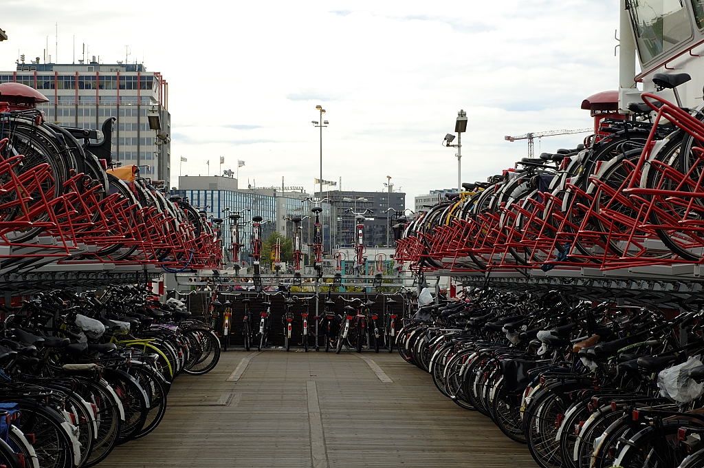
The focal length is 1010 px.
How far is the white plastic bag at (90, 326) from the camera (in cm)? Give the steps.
Edge pixels: (74, 322), (104, 332)
True size: about 32.6 cm
Apparent size = sqrt((104 - 74)^2 + (332 - 322)^2) = 32 px
Depth = focal length * true size / apparent size = 1010 * 32.6 / 32 = 1028.9 cm
